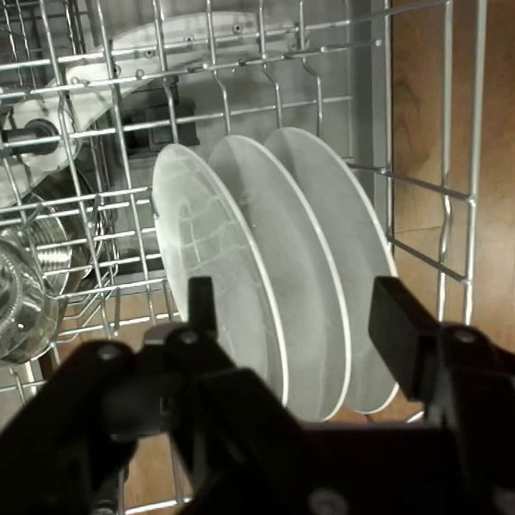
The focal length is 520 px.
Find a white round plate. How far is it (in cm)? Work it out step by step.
Pixel: (263, 188)
Edges: (247, 138), (336, 411)
Span in the image = √((336 − 247)² + (411 − 138)²) = 287 px
Actual span ≈ 16.8 cm
Distance = focal length × actual span / span in the image = 520 × 16.8 / 287 = 30.4 cm
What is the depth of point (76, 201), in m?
0.41
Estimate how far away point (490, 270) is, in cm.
114.9
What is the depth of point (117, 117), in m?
0.39
